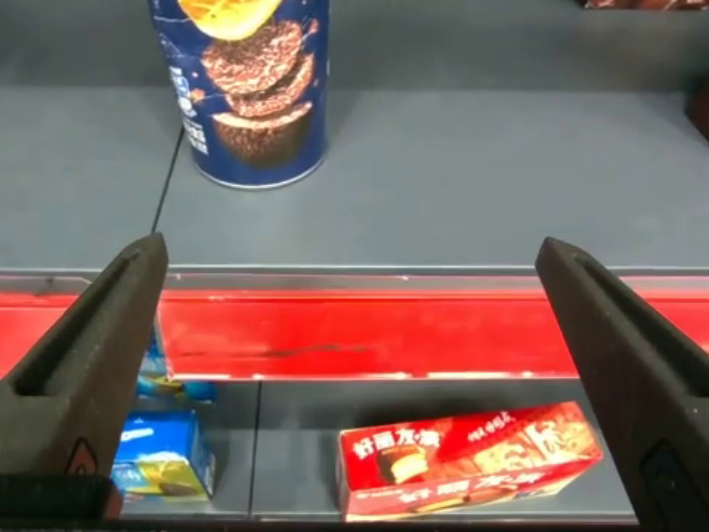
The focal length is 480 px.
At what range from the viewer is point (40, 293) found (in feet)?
0.62

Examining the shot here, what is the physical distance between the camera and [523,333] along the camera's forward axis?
0.20 m

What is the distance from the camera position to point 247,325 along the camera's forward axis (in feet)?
0.63

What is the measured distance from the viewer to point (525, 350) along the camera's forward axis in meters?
0.21

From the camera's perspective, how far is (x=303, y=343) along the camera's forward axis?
0.20 metres

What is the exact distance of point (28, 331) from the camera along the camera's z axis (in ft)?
0.62
